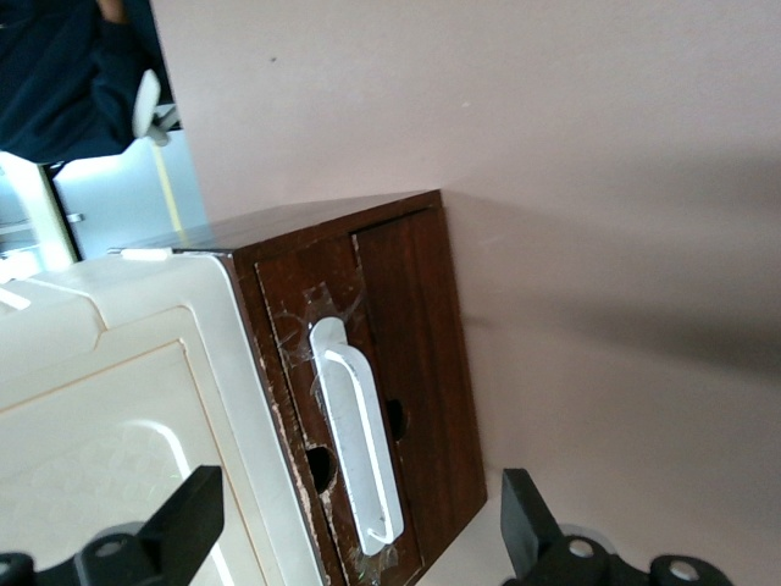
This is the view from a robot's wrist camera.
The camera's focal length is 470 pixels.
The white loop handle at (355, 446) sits 8.2 in from the gripper's fingertips.
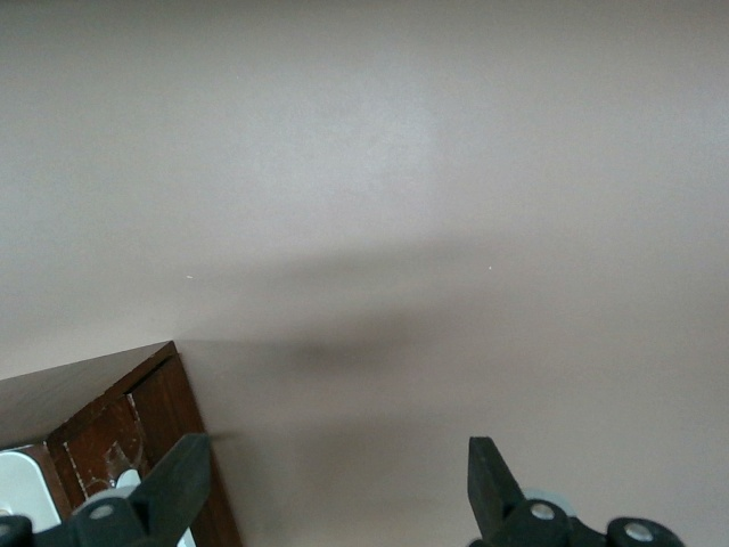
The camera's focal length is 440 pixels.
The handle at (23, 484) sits 9.9 in from the gripper's fingertips.
